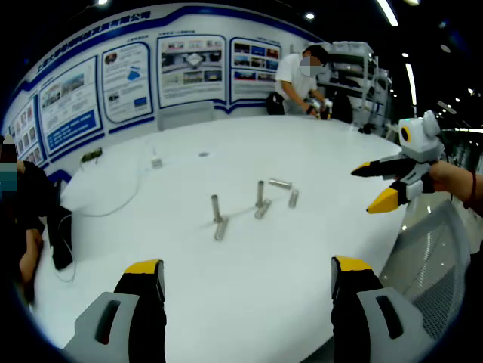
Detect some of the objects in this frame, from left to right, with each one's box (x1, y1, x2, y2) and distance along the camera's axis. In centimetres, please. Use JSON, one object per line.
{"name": "blue white wall poster", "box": [158, 36, 226, 108], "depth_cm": 163.4}
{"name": "gray mesh chair", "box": [158, 101, 215, 131], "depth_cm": 100.6}
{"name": "metal cylinder", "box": [211, 194, 223, 223], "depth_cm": 28.8}
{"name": "blue white wall poster", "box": [230, 38, 281, 102], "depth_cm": 200.2}
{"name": "metal cylinder", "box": [256, 181, 264, 208], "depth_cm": 32.5}
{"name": "metal cylinder", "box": [269, 178, 292, 190], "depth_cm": 39.3}
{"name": "metal cylinder", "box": [288, 189, 299, 209], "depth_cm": 35.4}
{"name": "black bag", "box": [331, 92, 353, 123], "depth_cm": 189.3}

